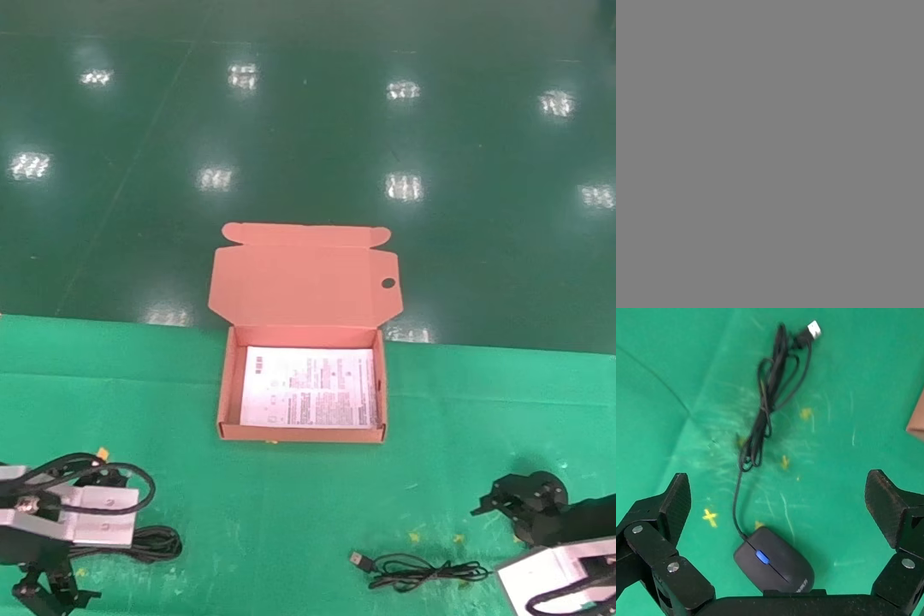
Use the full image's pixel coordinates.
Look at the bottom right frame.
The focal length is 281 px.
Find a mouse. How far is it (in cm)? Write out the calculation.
Location: (774, 559)
Edge pixels: (757, 586), (793, 548)
Span in pixels = sqrt((793 - 757)**2 + (586 - 548)**2) = 52 px
Physical span ~ 5.7 cm
Distance from the camera = focal length * physical span / span in pixels = 281 * 5.7 / 52 = 30.8 cm
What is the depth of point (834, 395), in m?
0.313
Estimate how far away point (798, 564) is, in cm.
31.5
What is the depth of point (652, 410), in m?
0.257
